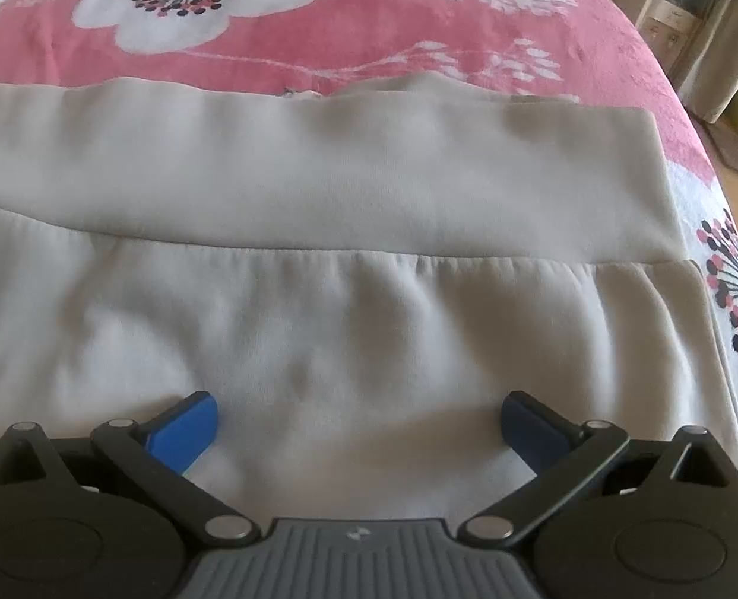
Of the point at (x=89, y=134) and the point at (x=301, y=576), the camera is closer to the point at (x=301, y=576).
As the crow flies, the point at (x=456, y=16) to the point at (x=684, y=316) is 11.4 inches.
The 3D distance between the point at (x=376, y=284) and the point at (x=89, y=134) comes to 5.7 inches.
